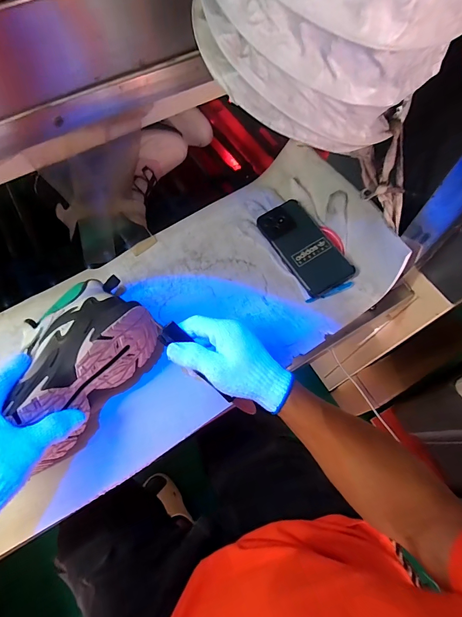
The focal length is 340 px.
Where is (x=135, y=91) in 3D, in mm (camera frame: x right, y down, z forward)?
(-103, -233, 366)

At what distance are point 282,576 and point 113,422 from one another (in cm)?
27.3

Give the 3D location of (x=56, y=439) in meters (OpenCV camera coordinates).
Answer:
(-0.186, 0.140, 0.364)

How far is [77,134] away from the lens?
37.0 centimetres

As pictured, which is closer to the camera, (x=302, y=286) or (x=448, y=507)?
(x=448, y=507)

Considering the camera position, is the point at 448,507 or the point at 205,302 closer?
the point at 448,507

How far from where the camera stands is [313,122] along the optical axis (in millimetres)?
285

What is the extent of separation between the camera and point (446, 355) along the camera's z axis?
3.019ft

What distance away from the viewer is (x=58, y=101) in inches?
13.19

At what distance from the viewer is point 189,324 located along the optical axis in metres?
0.419

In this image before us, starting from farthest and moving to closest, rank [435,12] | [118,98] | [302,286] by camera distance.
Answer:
[302,286] → [118,98] → [435,12]

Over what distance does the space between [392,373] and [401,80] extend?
869 millimetres

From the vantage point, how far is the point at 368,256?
50.3cm

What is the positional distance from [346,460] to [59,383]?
342mm

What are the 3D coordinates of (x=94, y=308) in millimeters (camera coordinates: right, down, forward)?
(-167, 0, 417)

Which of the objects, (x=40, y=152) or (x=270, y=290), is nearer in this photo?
(x=40, y=152)

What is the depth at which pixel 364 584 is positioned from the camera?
337 millimetres

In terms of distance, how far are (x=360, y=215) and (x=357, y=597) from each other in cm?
46.7

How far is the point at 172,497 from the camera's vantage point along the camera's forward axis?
40.54 inches

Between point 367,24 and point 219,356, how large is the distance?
31.1 cm

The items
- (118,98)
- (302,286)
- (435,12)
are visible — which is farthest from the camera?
(302,286)

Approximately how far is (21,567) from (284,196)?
120.2cm

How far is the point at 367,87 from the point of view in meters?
0.248
